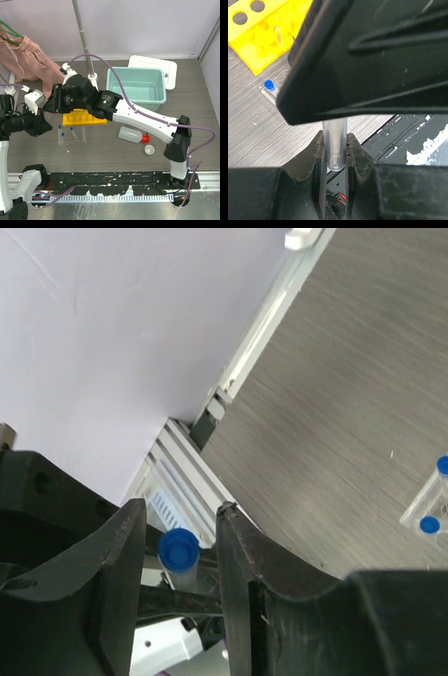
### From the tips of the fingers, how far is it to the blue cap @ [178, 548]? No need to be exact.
1 in.

